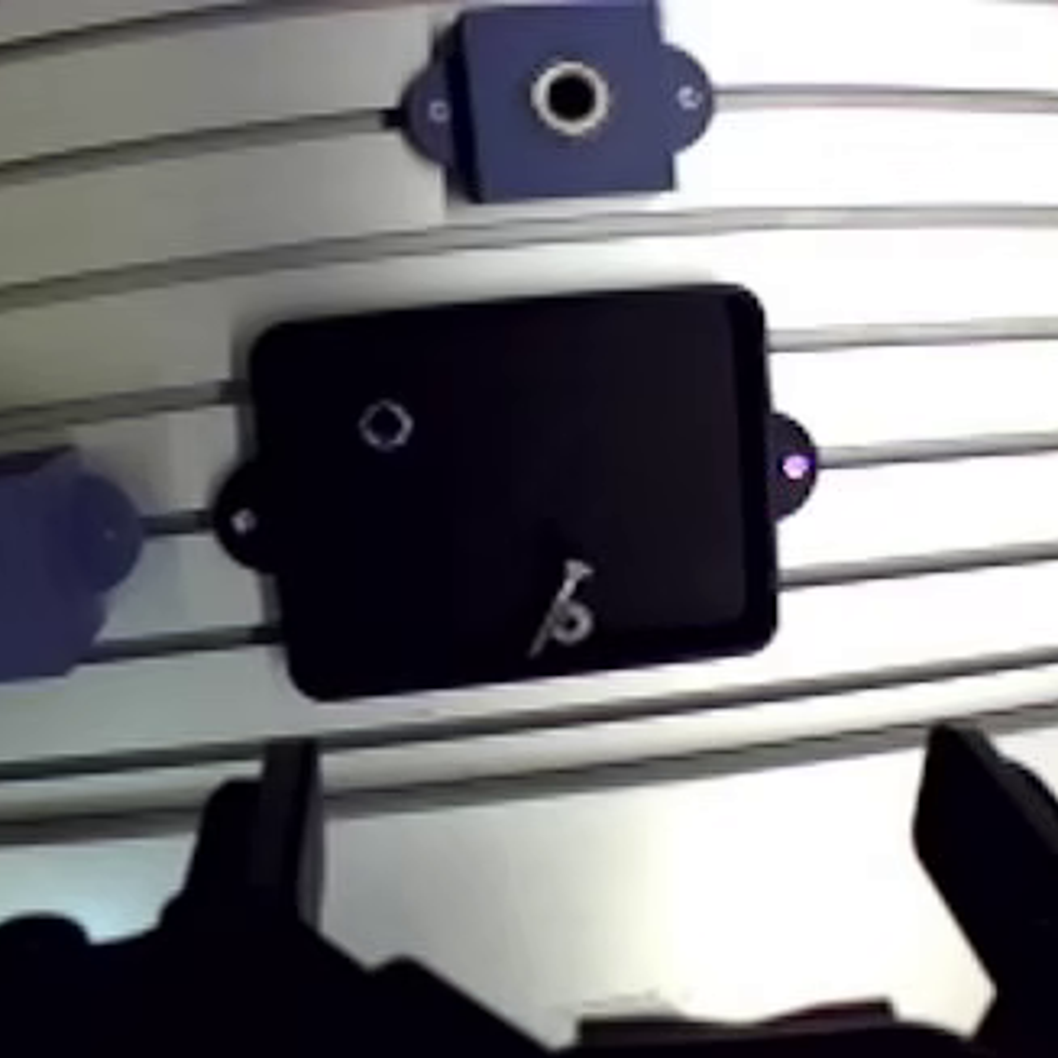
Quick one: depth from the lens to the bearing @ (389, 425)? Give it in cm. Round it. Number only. 47
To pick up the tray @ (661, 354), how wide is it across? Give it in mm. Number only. 151
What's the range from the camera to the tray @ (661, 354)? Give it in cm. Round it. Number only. 47
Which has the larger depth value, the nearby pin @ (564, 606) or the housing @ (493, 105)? nearby pin
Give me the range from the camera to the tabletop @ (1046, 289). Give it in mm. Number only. 472
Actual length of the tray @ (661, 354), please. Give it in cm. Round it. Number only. 23
